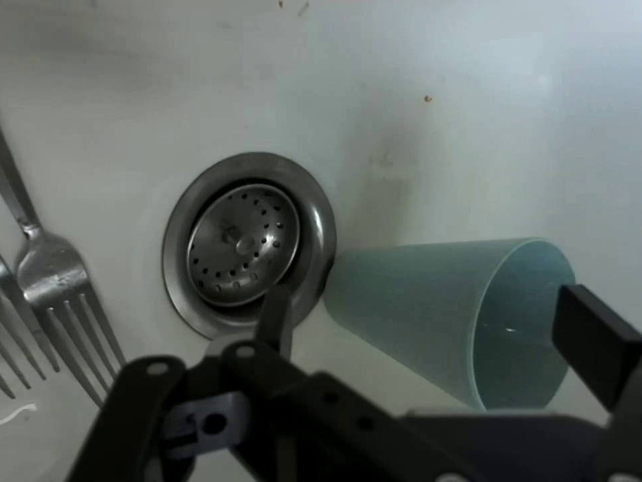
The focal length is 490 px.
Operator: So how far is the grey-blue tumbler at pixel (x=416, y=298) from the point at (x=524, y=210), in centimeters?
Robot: Approximately 22.7 cm
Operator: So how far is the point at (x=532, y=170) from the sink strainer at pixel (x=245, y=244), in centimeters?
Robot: Approximately 25.5 cm
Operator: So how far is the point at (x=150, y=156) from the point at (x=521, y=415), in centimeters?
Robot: Approximately 19.9 cm
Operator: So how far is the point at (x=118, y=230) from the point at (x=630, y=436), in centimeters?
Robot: Approximately 21.3 cm
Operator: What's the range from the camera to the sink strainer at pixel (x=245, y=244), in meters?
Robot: Approximately 0.292 m
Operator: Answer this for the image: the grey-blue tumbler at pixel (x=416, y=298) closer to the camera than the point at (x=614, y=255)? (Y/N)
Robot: Y
